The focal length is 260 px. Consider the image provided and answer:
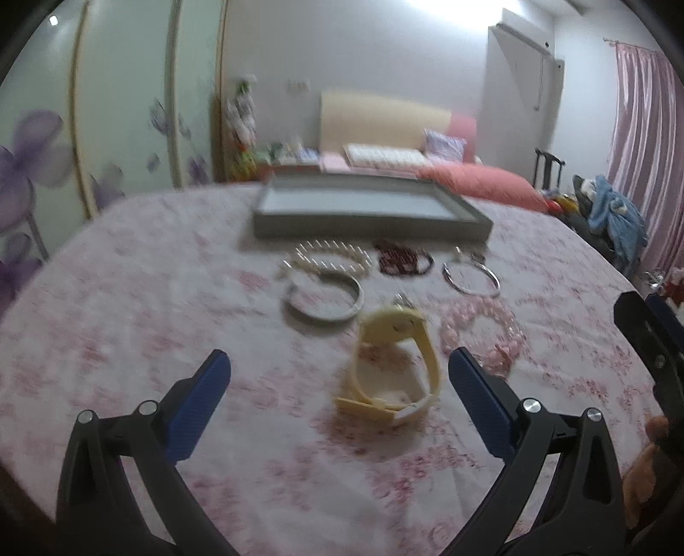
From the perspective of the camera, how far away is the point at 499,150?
2.169 m

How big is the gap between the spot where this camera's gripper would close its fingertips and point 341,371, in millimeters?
45

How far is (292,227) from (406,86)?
2308 millimetres

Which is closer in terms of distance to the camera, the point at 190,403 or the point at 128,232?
the point at 190,403

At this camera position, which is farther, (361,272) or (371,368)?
(361,272)

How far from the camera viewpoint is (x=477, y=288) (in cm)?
25.3

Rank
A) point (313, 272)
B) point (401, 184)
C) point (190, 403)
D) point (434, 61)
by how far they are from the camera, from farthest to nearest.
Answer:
point (434, 61)
point (401, 184)
point (313, 272)
point (190, 403)

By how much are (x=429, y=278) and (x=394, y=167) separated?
1732 millimetres

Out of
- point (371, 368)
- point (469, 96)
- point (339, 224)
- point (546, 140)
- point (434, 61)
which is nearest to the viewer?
point (371, 368)

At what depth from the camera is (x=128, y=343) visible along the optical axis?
0.155 metres

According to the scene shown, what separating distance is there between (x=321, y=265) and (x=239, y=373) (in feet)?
0.441

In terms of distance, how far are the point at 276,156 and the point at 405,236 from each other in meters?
1.911

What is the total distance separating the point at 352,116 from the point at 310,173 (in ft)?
6.100

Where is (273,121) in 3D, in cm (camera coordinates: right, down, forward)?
(-58.1, -134.0, 190.0)

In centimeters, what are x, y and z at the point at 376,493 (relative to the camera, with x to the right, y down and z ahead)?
(1.8, 11.1, 10.1)

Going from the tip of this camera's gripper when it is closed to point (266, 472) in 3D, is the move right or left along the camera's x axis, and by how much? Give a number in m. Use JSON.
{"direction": "left", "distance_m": 0.039}

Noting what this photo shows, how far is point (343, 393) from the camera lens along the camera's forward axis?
0.153m

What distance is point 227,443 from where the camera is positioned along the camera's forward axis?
0.380ft

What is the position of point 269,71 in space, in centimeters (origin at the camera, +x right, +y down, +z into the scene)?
(-60.3, -172.6, 162.2)

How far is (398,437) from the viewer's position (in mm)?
129

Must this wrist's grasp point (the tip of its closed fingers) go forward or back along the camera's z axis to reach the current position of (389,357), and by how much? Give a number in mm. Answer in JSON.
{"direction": "forward", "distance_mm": 47}

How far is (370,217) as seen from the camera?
0.983 feet

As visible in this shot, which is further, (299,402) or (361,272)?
(361,272)

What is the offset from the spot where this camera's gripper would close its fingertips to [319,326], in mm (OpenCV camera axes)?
(-17, 2, 67)

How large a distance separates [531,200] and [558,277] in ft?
4.030

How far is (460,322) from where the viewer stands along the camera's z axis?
0.692ft

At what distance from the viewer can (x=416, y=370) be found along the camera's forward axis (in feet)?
0.557
